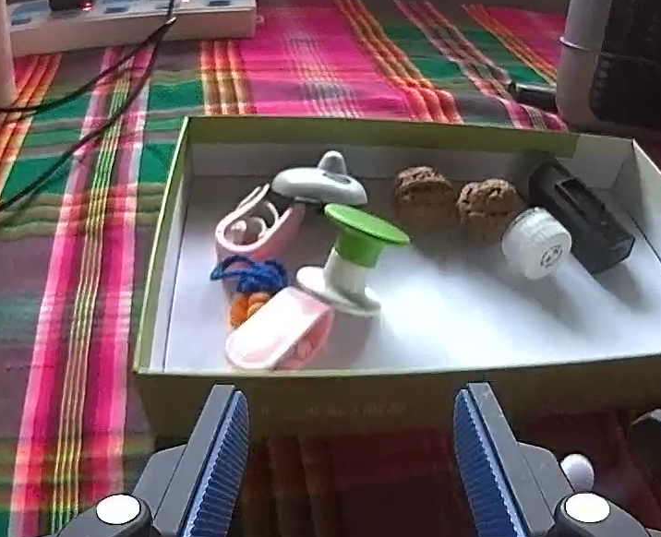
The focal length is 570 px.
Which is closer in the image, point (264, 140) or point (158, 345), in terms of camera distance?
point (158, 345)

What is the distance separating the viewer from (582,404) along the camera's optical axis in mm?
183

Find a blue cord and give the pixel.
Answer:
(245,273)

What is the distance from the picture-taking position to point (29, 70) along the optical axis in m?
0.367

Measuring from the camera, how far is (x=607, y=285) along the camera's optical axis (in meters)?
0.243

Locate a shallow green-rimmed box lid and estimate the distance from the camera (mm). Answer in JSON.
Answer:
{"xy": [425, 399], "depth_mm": 167}

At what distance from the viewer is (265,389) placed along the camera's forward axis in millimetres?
157

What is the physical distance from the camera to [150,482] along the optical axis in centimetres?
8.7

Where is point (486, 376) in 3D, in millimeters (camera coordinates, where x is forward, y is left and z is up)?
(162, -46, -32)

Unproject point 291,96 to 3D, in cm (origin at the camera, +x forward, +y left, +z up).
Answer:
(34.5, 2.5, 10.8)

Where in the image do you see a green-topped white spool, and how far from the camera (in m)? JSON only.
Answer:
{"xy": [355, 255], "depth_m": 0.201}

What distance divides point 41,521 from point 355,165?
0.209 metres

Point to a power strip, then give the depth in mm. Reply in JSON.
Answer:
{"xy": [134, 10], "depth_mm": 393}

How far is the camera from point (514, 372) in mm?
162

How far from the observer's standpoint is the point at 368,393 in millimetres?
162

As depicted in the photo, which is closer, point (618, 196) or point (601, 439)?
point (601, 439)

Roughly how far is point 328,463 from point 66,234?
15.6cm

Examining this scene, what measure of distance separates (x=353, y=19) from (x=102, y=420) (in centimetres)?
41.3

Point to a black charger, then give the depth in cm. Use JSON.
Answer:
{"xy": [582, 216], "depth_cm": 24.9}

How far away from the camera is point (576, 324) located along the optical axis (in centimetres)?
22.5

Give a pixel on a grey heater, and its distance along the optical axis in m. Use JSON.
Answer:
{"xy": [642, 38], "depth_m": 0.298}

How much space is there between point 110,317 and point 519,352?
6.27 inches

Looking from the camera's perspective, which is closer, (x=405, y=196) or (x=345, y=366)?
(x=345, y=366)
